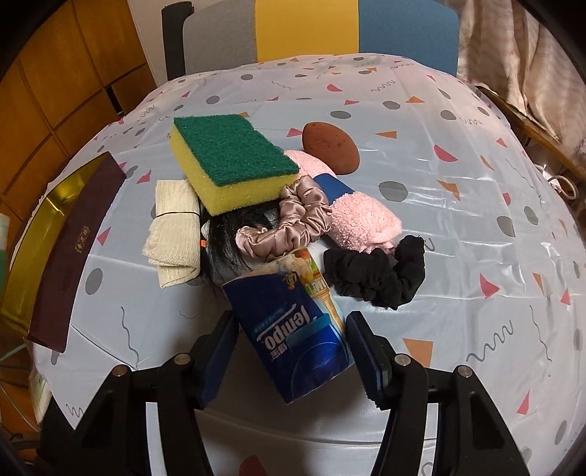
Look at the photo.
### Please verify whether the lens is less than 0.24 m from the rolled cloth at 175,234. Write 1 for yes and 0 for no.
1

### Please verify whether the lens is less than 0.19 m from the tissue pack at 293,329. Write 1 for yes and 0 for no.
1

### Please verify whether the lens is less than 0.065 m from the sponge at 230,161. Write 1 for yes and 0 for no.
0

### Please verify whether the lens is less than 0.1 m from the pink sock at 363,220. Write 1 for yes and 0 for no.
0

